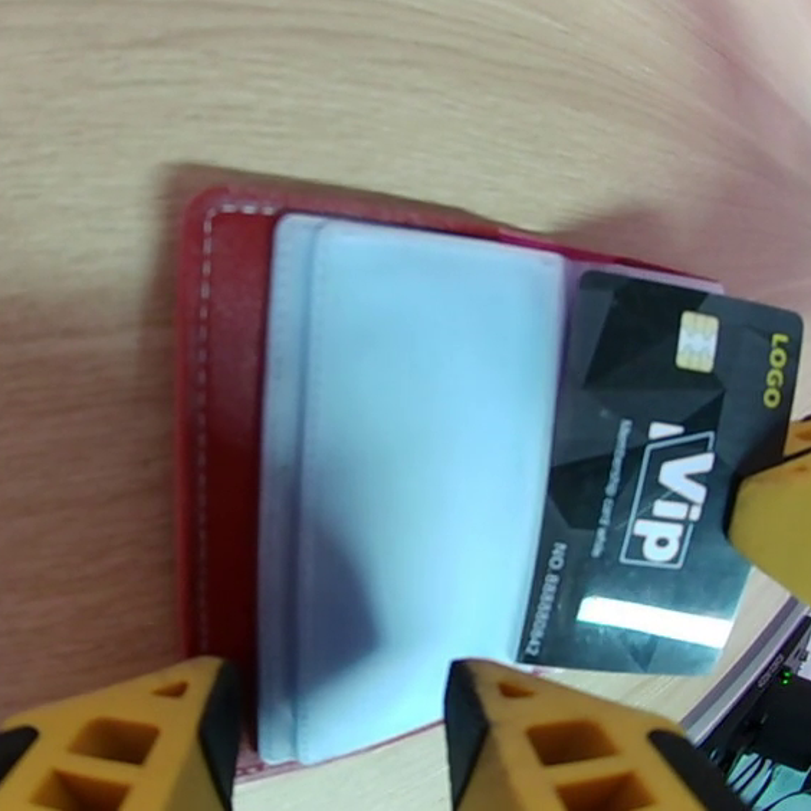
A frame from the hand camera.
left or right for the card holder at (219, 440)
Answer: left
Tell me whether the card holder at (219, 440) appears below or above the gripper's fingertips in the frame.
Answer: above
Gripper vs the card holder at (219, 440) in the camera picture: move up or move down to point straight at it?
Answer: up
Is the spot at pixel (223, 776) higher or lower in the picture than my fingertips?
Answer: lower
